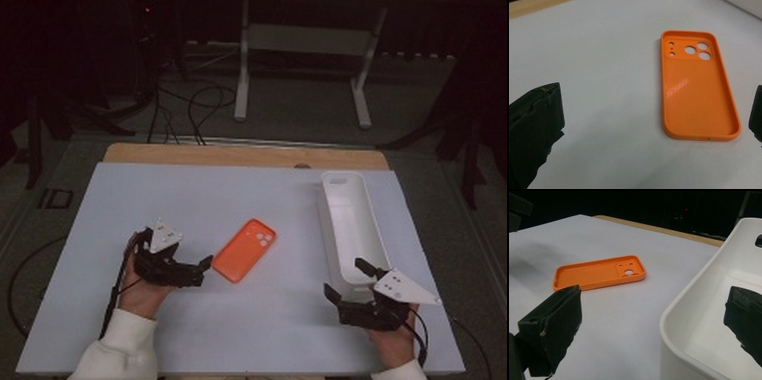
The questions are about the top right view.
sensor-to-orange phone case seen at <695, 84> distance: 0.22 meters
the orange phone case seen at <695, 84> breadth: 0.08 meters
